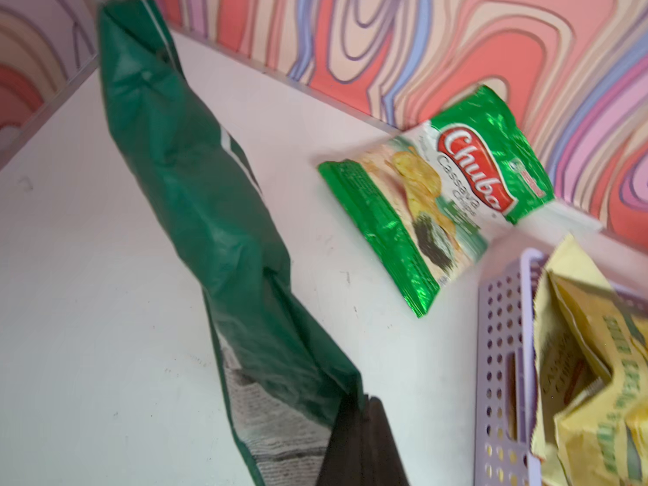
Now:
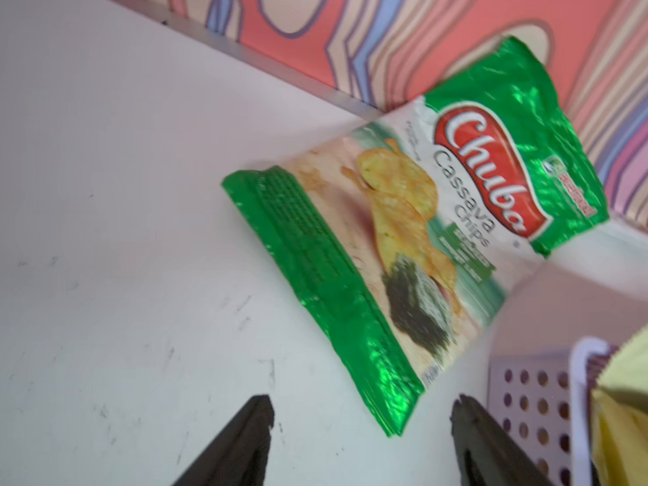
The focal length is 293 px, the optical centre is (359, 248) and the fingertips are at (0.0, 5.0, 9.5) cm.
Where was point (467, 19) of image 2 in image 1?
[457, 74]
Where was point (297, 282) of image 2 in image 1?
[362, 225]
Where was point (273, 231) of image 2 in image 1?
[347, 196]
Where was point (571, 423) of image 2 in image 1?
[521, 294]
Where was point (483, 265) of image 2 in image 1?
[472, 225]
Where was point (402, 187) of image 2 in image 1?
[419, 175]
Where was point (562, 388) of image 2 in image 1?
[518, 279]
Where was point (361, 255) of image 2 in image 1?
[400, 208]
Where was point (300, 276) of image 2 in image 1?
[364, 221]
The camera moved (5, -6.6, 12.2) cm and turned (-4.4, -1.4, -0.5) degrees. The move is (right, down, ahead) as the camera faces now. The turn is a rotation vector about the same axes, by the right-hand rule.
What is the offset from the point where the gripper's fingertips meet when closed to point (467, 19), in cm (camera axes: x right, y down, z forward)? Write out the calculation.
Match in image 1: (457, 74)
Lens distortion: small, but non-square pixels can throw off triangulation
Depth: about 21.4 cm
Right of the camera: about 7.9 cm
Down from the camera: about -15.7 cm
From the fingertips = (right, down, depth) - fingertips = (7.9, -15.7, 21.4) - (0.0, 5.0, 9.5) = (7.9, -20.7, 11.9) cm
Between the fingers? no
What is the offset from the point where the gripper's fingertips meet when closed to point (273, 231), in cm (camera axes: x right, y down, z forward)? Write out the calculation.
Match in image 1: (347, 196)
Lens distortion: small
With the camera's turn undone = (347, 196) rotated by (4.4, 1.4, 0.5) degrees = (355, 172)
Disparity in x = 355 - 273 = 82 px
Pixels from centre = 355 - 359 = -4 px
Depth = (focal length * move right - pixels from centre * move ahead) / disparity = (293 * 5 - (-4) * 12.2) / 82 = (1465 - (-48.8)) / 82 = 1513.8 / 82 = 18.5 cm
Right of the camera = (x - centre x) * depth / focal length = (273 - 359) * 18.5 / 293 = -5.4 cm
Down from the camera = (y - centre y) * depth / focal length = (231 - 248) * 18.5 / 293 = -1.1 cm
From the fingertips = (right, down, depth) - fingertips = (-5.4, -1.1, 18.5) - (0.0, 5.0, 9.5) = (-5.4, -6.1, 9.0) cm
Between the fingers? no
